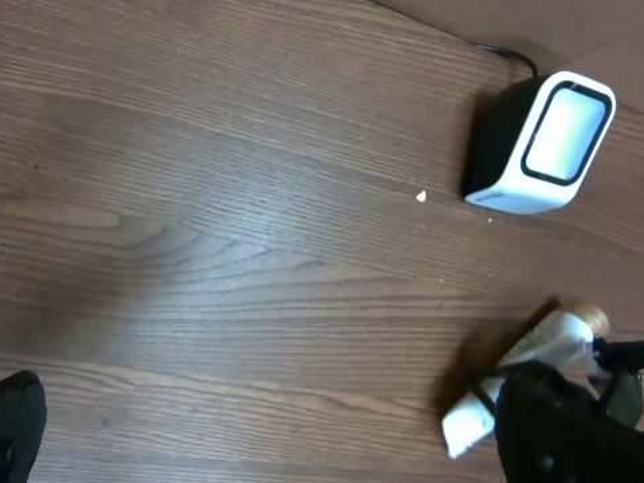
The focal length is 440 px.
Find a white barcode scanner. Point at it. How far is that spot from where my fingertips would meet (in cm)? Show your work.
Where the fingertips would meet: at (260, 397), depth ≈ 9.5 cm
White barcode scanner: at (550, 114), depth ≈ 37.9 cm
Ahead = object depth − fingertip depth = 37.9 − 9.5 = 28.4 cm
Right of the fingertips ≈ 25.2 cm
Down from the fingertips ≈ -14.7 cm
Total distance = √(ahead² + right² + down²) = √(28.4² + 25.2² + (-14.7)²) = 40.7 cm
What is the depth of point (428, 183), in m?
0.441
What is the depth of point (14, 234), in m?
0.336
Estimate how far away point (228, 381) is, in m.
0.387
